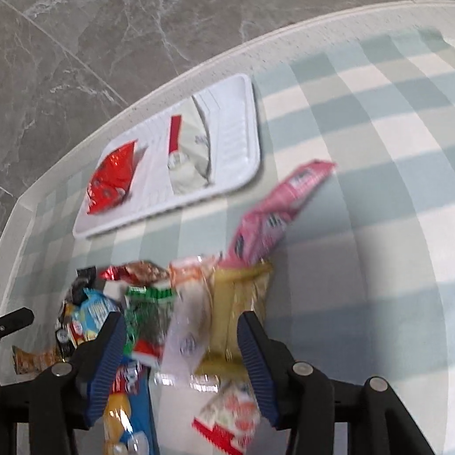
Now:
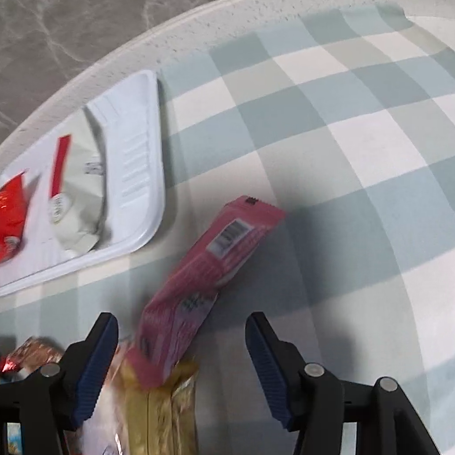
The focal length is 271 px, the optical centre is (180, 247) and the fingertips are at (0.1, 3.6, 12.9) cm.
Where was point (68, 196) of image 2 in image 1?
[184, 153]
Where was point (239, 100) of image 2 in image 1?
[311, 102]
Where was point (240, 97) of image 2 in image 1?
[312, 99]
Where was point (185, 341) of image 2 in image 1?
[266, 247]
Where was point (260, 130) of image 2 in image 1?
[325, 123]
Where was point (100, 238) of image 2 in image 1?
[208, 182]
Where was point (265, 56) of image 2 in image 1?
[332, 71]
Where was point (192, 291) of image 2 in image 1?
[276, 210]
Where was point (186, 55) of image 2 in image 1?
[272, 65]
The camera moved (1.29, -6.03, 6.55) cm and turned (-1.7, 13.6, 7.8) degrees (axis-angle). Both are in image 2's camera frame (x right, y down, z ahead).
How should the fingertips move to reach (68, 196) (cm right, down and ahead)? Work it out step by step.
Match in image 1: (184, 153)
Lens distortion: large, but it mostly cancels out here
With the camera's turn undone = (184, 153) rotated by (1.7, -13.6, -7.8) degrees = (104, 146)
Disparity in y = 146 - 196 = -50 px
Pixels from centre = 146 - 247 = -101 px
Depth = (focal length × move down - pixels from centre × move ahead) / disparity = (271 × (-6.03) - (-101) × 6.55) / (-50) = (-1634.13 - (-661.55)) / (-50) = -972.58 / (-50) = 19.5 cm
Right of the camera ≈ -8.7 cm
Down from the camera ≈ -3.9 cm
From the fingertips = (right, down, depth) - fingertips = (-8.7, -3.9, 19.5) - (0.1, 3.6, 12.9) = (-8.8, -7.5, 6.6) cm
Between the fingers? no
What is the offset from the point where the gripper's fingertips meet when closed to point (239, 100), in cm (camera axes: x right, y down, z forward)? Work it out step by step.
Match in image 1: (311, 102)
Lens distortion: too large to triangulate
Depth by eye ≈ 19.1 cm
Right of the camera ≈ 4.7 cm
Down from the camera ≈ -11.8 cm
From the fingertips = (right, down, depth) - fingertips = (4.7, -11.8, 19.1) - (0.1, 3.6, 12.9) = (4.6, -15.4, 6.2) cm
Between the fingers? no
